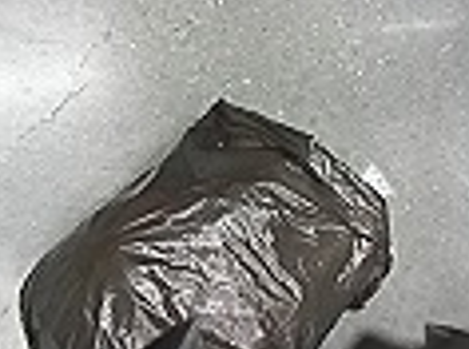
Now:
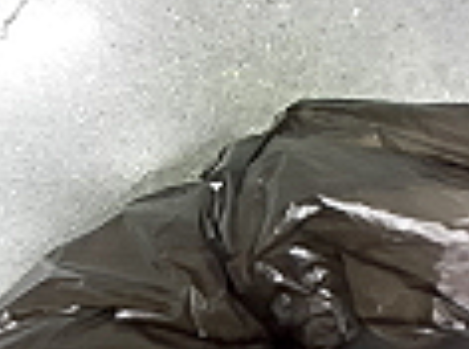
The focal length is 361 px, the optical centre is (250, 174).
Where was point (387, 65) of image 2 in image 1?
hidden
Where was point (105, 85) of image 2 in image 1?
[108, 151]
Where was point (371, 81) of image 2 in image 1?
hidden
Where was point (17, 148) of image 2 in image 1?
[49, 186]
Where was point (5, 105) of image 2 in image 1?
[46, 159]
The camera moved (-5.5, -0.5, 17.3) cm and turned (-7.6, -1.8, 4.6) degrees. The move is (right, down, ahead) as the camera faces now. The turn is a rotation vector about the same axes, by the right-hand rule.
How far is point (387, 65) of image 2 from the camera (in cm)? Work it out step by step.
Same point in image 1: hidden, so can't triangulate
Depth by eye ≈ 40.8 cm
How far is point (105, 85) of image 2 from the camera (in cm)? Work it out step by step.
Same point in image 1: (108, 151)
Lens distortion: small
Without the rotation = (108, 151) rotated by (7.6, 1.8, -4.6) degrees = (116, 114)
Parallax in y = 114 - 85 = 29 px
Pixels from centre = 114 - 174 = -60 px
Depth = (focal length * move down - pixels from centre * move ahead) / parallax = (361 * (-0.5) - (-60) * 17.3) / 29 = (-180.5 - (-1038)) / 29 = 857.5 / 29 = 29.6 cm
